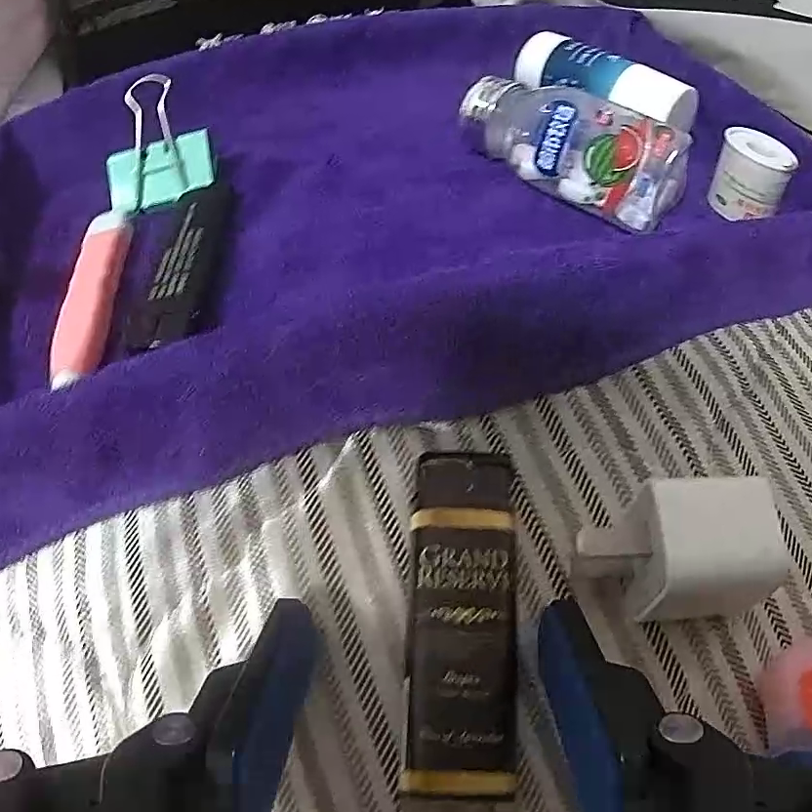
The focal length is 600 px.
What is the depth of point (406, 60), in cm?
24.6
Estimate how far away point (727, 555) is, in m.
0.11
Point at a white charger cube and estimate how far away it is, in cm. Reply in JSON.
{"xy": [695, 548], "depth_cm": 10.7}
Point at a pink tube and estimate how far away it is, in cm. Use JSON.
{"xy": [92, 298], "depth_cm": 15.8}
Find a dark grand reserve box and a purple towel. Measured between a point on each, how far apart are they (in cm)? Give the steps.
Dark grand reserve box: at (463, 625), depth ~ 11.5 cm
Purple towel: at (358, 293), depth ~ 12.3 cm
Difference across the image ~ 7.1 cm
Depth difference = 12.3 - 11.5 = 0.8 cm
Total distance = sqrt(difference across the image**2 + depth difference**2) = sqrt(7.1**2 + 0.8**2) = 7.1 cm
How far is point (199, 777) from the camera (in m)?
0.07
